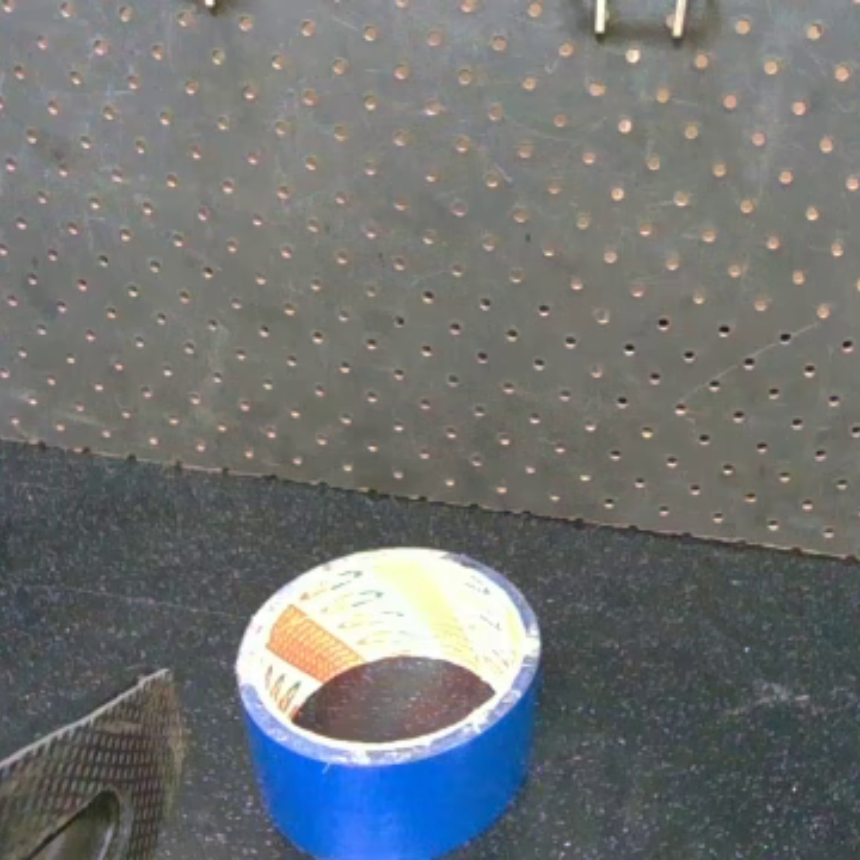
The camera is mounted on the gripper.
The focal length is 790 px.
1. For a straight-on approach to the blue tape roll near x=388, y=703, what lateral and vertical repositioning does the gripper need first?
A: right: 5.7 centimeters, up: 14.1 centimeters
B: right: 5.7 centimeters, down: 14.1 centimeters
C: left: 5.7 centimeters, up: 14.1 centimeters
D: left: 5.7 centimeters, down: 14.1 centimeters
D
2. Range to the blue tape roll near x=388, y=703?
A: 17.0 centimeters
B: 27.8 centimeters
B
